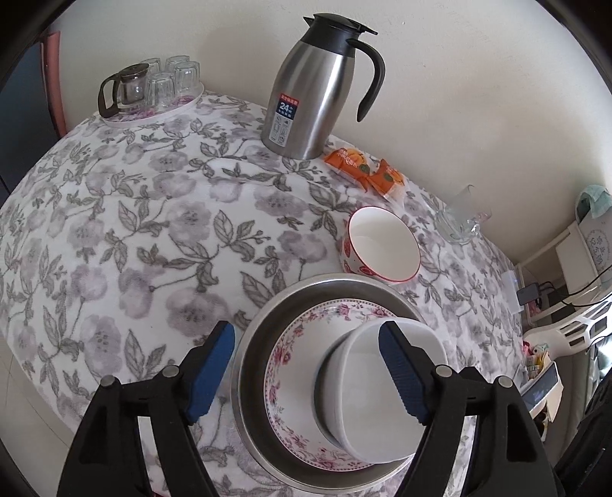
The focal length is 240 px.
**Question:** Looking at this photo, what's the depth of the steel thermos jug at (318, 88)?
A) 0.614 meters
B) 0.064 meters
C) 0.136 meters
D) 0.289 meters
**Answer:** D

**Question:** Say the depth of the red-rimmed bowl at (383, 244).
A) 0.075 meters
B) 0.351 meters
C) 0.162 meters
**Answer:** B

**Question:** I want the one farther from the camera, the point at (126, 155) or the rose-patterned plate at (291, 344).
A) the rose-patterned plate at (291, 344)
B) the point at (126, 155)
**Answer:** B

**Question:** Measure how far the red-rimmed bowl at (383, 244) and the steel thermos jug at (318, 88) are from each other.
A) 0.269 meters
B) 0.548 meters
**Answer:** A

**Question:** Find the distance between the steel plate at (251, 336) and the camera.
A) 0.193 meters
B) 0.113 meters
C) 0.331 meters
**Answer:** A

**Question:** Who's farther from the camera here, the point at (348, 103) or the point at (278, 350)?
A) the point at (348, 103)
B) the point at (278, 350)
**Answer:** A

